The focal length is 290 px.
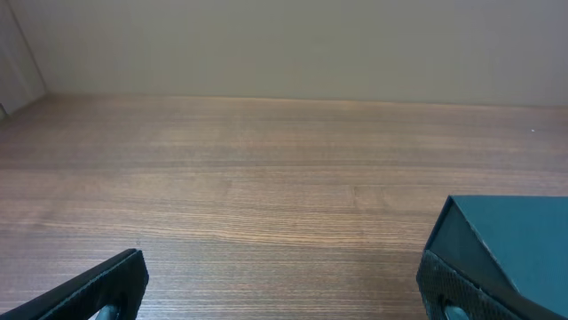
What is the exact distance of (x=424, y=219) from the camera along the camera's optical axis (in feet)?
1.112

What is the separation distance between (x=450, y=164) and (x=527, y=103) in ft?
1.150

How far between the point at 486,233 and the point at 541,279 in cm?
4.2

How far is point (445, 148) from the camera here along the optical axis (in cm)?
46.6

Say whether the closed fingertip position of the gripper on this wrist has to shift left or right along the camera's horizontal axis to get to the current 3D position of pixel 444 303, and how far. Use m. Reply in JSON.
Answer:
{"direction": "right", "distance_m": 0.047}

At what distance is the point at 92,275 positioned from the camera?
0.072 metres

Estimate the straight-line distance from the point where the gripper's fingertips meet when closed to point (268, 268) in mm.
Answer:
201

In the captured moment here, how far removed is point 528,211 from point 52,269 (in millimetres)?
437

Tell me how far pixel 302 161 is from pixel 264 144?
0.075 m

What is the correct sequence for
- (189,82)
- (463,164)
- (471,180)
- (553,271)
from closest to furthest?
(553,271) < (471,180) < (463,164) < (189,82)

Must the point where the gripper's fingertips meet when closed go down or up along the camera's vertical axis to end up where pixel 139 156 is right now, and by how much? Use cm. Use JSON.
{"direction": "up", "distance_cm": 4.2}

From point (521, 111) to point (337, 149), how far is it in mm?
427

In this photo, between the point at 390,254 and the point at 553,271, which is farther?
the point at 390,254

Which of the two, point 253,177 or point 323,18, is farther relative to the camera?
point 323,18

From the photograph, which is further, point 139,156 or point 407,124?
point 407,124

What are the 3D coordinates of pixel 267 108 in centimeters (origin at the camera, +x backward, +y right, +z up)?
(-57.6, -3.4, 10.4)

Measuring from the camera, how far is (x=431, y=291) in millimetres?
87

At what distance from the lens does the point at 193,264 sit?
28.5 cm

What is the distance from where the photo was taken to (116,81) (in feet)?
2.010

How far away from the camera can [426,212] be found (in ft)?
1.139

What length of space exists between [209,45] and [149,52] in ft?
0.406

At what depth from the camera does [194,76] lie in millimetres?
602

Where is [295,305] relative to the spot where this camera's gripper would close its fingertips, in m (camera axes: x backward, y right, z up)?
(-0.157, 0.010, -0.093)

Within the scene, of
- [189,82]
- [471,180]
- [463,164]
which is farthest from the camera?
[189,82]

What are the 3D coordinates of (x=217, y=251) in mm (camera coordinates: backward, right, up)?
(-298, -69, -93)

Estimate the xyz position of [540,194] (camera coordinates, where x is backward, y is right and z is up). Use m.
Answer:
(-0.378, 0.340, -0.044)

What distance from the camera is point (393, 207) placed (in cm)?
35.3
